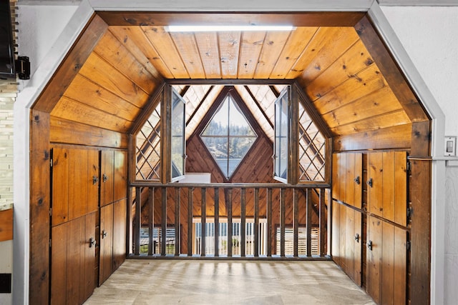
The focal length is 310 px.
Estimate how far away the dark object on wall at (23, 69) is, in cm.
137.3
